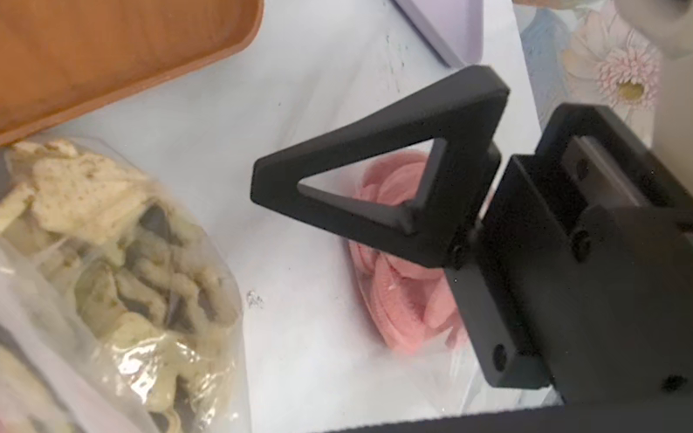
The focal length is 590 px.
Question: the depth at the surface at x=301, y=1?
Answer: About 12.2in.

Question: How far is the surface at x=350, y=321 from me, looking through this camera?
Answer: Roughly 11.9in from the viewpoint.

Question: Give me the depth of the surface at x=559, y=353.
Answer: Looks like 6.7in.

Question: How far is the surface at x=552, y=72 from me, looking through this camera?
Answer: It's 26.8in away.

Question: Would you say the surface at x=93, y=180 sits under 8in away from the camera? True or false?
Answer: True

